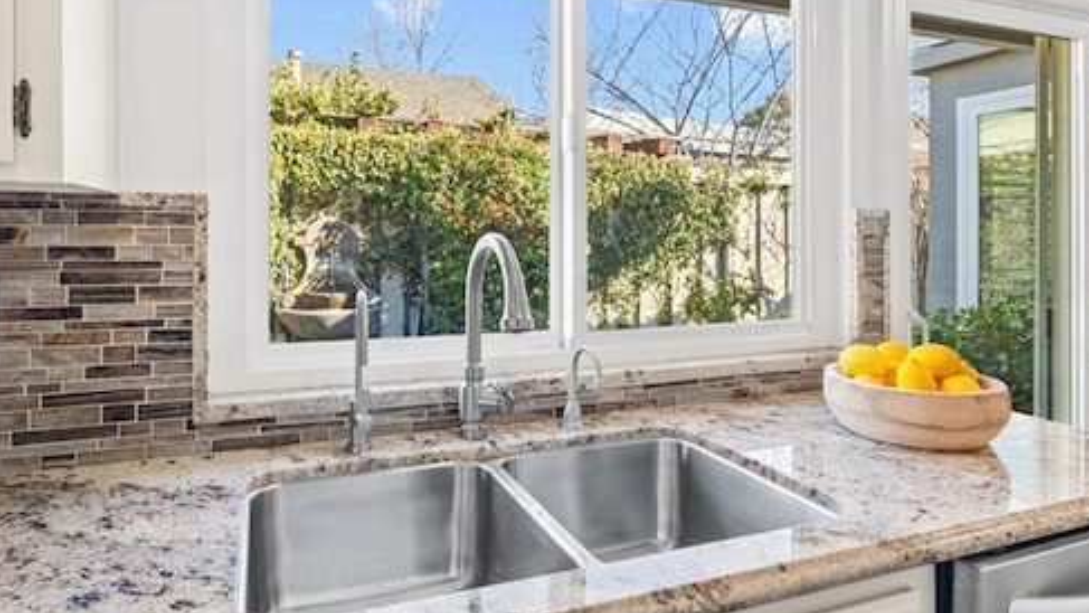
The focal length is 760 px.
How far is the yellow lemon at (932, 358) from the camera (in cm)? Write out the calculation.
Edges: (920, 344), (958, 374)
Actual span ≈ 9.0 cm
Apparent span = √((958 - 920)² + (374 - 344)²) = 48 px
Distance from the camera = focal length · actual span / apparent span = 760 · 9.0 / 48 = 142.5 cm
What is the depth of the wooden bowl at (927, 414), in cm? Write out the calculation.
Edges: (823, 401), (1010, 416)
Actual span ≈ 32.9 cm
Apparent span = √((1010 - 823)² + (416 - 401)²) = 188 px
Distance from the camera = focal length · actual span / apparent span = 760 · 32.9 / 188 = 133.0 cm
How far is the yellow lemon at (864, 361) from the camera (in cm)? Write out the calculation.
Edges: (837, 362), (892, 364)
Actual span ≈ 10.7 cm
Apparent span = √((892 - 837)² + (364 - 362)²) = 55 px
Distance from the camera = focal length · actual span / apparent span = 760 · 10.7 / 55 = 147.9 cm
